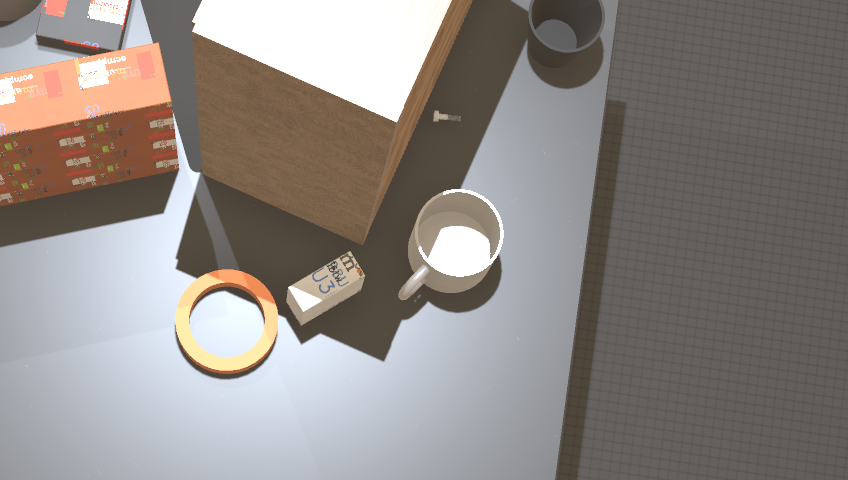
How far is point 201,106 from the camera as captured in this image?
209.9cm

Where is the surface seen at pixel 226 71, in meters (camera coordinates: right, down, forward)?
(-0.165, -0.140, 1.941)

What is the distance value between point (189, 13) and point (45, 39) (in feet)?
0.495

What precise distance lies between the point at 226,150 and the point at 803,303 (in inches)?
49.86

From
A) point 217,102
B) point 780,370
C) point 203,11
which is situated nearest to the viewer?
point 203,11

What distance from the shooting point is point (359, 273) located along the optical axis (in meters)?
2.285

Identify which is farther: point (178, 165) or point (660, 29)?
point (660, 29)

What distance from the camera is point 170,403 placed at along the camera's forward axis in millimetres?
2335

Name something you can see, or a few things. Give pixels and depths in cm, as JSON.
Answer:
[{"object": "cup", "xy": [563, 29], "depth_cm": 243.7}]

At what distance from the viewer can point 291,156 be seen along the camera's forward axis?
2.136m

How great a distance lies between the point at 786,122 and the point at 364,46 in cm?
153.6

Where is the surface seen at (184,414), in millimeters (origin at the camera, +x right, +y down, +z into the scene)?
(-240, 175, 2334)

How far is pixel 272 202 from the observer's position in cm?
236.8

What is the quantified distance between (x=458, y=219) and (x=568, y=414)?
86.7 centimetres

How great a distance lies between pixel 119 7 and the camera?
7.805ft

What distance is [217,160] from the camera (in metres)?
2.288

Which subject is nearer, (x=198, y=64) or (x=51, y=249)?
(x=198, y=64)

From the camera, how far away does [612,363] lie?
10.559 feet
